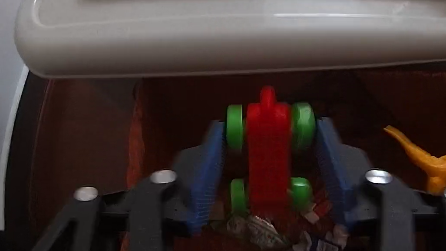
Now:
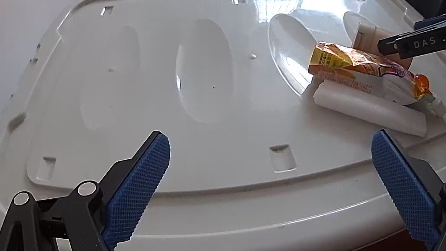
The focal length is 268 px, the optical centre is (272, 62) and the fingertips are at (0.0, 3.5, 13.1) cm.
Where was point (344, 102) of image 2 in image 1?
out of view
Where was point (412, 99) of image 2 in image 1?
out of view
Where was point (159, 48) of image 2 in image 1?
out of view
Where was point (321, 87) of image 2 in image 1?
out of view
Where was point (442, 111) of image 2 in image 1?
out of view
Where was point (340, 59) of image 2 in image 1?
out of view
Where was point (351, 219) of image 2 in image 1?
[405, 26]
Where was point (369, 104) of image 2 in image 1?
out of view
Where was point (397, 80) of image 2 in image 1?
out of view
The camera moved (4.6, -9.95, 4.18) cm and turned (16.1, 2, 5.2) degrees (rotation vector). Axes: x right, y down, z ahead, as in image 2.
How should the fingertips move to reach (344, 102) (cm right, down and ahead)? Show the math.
Match in image 1: out of view, so can't triangulate
Estimated depth ≈ 25.5 cm
Right of the camera ≈ 7.1 cm
Down from the camera ≈ 3.9 cm
From the fingertips = (right, down, depth) - fingertips = (7.1, 3.9, 25.5) - (0.0, 3.5, 13.1) = (7.1, 0.4, 12.4) cm
Between the fingers? no
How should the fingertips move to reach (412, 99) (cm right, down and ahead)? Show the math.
Match in image 1: out of view, so can't triangulate
Estimated depth ≈ 24.2 cm
Right of the camera ≈ 14.1 cm
Down from the camera ≈ 3.7 cm
From the fingertips = (right, down, depth) - fingertips = (14.1, 3.7, 24.2) - (0.0, 3.5, 13.1) = (14.1, 0.2, 11.1) cm
Between the fingers? no
